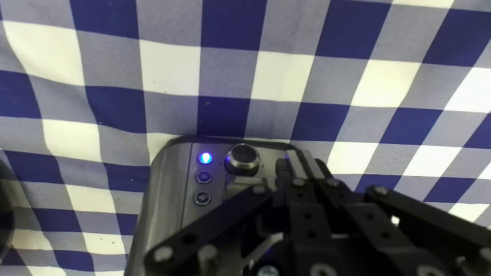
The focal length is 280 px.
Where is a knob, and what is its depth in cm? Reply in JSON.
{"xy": [243, 160], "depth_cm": 20.8}
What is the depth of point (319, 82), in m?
0.228
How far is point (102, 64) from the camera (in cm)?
21.3
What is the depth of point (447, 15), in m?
0.201
